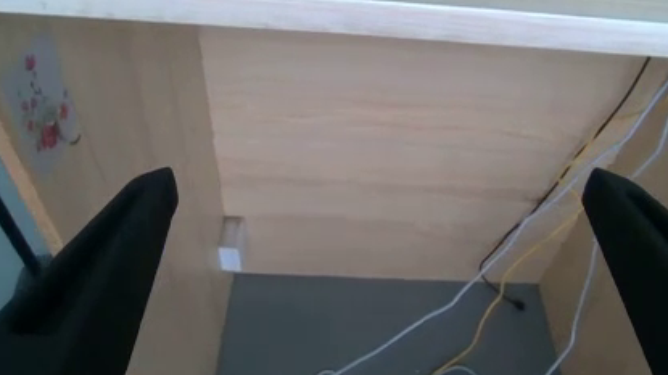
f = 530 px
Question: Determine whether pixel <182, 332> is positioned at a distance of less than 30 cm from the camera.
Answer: No

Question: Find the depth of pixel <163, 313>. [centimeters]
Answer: About 69.8 cm

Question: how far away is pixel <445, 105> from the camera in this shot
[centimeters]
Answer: About 91.9 cm

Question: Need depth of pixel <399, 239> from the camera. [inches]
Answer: About 46.1 in

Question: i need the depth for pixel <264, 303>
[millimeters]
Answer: About 1220 mm

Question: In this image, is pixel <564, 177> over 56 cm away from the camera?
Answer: Yes

